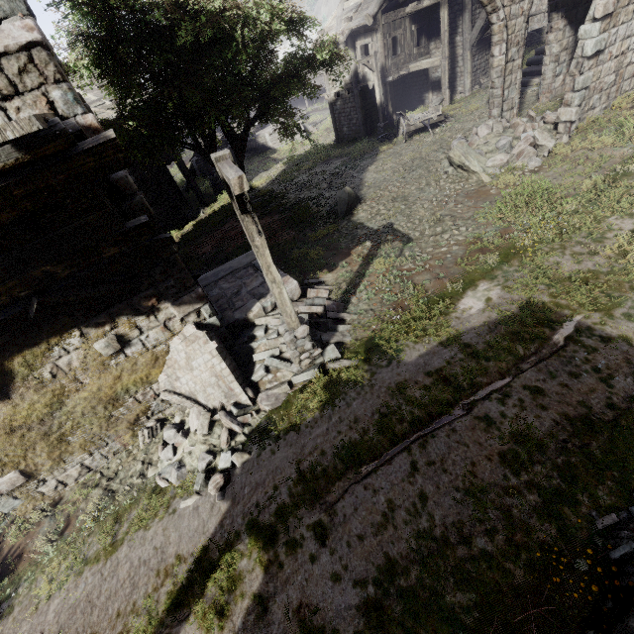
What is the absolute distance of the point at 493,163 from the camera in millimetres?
10781

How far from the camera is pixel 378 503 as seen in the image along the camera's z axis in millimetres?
4906

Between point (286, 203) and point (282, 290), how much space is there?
1188 cm

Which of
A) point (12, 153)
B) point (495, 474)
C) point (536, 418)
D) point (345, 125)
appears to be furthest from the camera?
point (345, 125)

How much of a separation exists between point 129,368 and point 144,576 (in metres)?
3.81

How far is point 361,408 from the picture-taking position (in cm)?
618

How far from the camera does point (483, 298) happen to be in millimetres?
7047

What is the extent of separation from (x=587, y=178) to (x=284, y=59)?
11.5m

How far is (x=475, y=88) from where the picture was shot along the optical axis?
20922 millimetres

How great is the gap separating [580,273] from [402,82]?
76.4 feet

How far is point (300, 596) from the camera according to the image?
14.4 ft

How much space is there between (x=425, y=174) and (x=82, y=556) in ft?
50.0

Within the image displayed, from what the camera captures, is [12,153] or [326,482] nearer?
[12,153]

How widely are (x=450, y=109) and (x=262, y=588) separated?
76.8ft

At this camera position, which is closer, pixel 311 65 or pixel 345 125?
pixel 311 65

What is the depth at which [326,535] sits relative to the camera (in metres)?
4.84

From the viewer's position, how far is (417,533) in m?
4.45

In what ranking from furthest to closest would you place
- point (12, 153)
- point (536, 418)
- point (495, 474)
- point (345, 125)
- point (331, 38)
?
point (345, 125) > point (331, 38) > point (536, 418) > point (495, 474) > point (12, 153)

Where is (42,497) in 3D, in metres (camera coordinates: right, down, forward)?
(-6.26, 4.12, 7.22)

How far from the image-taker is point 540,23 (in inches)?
1175

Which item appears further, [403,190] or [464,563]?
[403,190]

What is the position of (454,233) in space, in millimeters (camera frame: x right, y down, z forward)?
(4034, -2461, 9320)

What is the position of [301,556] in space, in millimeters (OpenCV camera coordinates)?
(-230, 3591, 4758)
